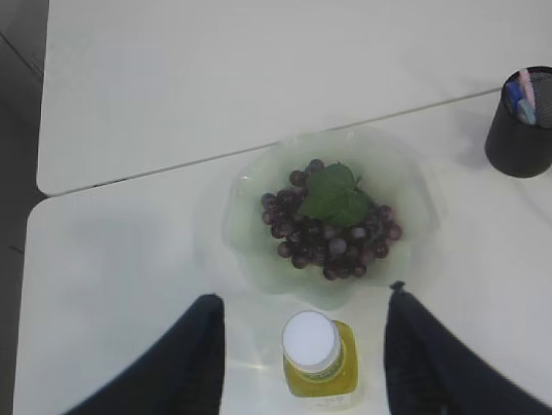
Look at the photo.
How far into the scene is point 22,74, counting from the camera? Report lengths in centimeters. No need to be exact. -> 130 centimetres
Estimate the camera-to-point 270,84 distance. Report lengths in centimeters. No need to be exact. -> 74 centimetres
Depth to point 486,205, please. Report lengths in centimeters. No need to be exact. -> 59 centimetres
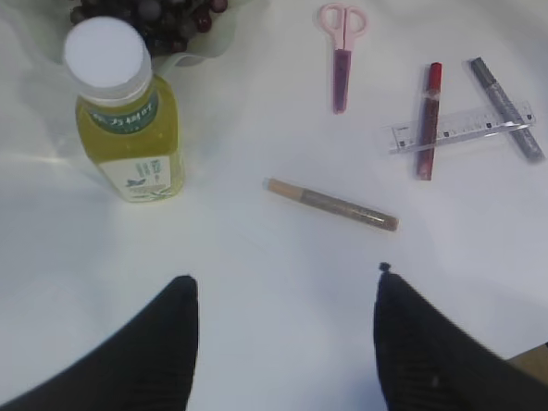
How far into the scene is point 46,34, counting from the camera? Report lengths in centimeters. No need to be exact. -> 39 centimetres
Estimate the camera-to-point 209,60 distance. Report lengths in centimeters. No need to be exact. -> 45 centimetres
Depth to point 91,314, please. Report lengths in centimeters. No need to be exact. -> 38 centimetres
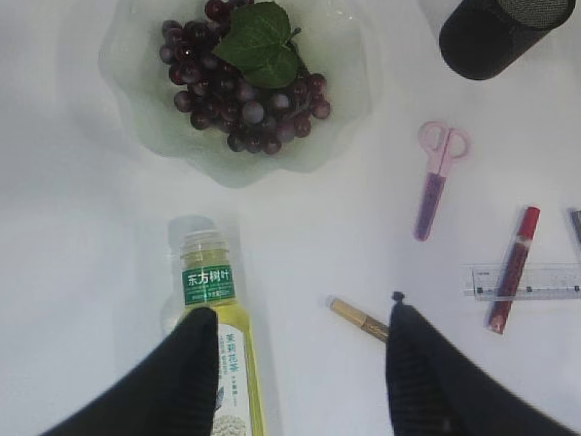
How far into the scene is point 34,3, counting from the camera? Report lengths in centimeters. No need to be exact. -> 47 centimetres
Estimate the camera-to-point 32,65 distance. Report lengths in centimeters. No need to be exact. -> 46 centimetres
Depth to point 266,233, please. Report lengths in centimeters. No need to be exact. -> 47 centimetres
